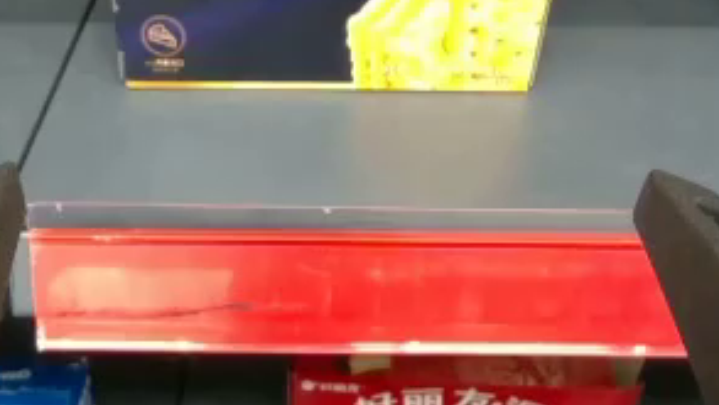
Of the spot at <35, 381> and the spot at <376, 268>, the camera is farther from the spot at <35, 381>.
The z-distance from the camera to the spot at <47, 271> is 26.5 cm.
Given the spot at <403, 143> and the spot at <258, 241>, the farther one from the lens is the spot at <403, 143>.
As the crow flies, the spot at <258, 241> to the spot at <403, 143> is 7.5 cm.
